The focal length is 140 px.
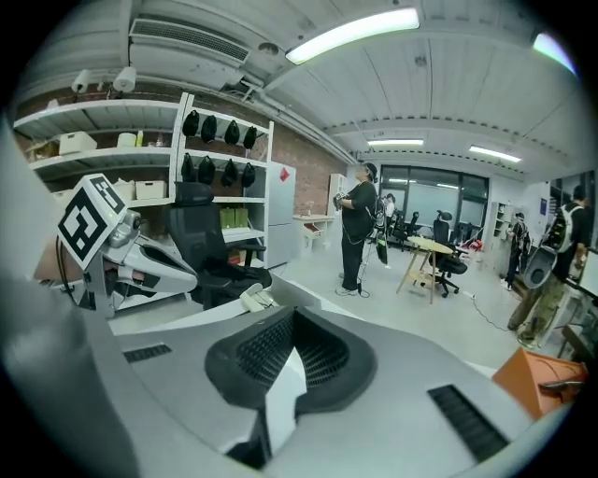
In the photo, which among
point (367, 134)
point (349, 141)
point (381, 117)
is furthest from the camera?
point (349, 141)

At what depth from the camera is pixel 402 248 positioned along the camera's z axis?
11.339ft

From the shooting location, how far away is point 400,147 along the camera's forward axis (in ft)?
10.41

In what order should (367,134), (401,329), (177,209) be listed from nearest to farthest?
(177,209), (401,329), (367,134)

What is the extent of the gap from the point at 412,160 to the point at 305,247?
4205 millimetres

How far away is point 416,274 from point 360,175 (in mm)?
1480

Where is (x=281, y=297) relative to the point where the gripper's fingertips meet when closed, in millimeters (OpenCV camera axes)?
(-34, 92, 217)

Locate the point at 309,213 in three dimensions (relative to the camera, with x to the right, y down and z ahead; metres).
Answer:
(0.228, -0.504, 2.913)

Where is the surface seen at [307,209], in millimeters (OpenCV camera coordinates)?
(192, -590, 2948)

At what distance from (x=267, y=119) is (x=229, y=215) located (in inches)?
76.31

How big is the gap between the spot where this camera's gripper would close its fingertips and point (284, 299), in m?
0.23

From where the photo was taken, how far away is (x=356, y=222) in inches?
57.90

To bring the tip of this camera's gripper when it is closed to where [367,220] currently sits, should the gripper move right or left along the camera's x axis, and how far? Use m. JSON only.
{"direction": "right", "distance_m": 0.749}

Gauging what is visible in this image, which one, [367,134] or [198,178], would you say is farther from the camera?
[367,134]

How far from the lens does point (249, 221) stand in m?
1.99

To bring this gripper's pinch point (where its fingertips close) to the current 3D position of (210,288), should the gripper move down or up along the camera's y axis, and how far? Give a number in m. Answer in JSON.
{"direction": "down", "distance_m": 0.198}

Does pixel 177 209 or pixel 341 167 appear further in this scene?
pixel 341 167

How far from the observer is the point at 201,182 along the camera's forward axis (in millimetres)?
1097

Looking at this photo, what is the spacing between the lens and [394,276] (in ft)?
6.79

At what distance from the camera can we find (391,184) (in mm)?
4035

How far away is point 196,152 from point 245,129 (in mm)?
666

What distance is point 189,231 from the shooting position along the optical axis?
0.81 metres

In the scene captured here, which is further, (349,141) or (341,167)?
(341,167)

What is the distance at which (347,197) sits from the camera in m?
1.54

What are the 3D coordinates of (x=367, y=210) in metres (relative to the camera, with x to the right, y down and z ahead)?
(0.734, -0.287, 1.403)

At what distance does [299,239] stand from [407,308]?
1986 millimetres

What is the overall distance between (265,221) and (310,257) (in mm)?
1277
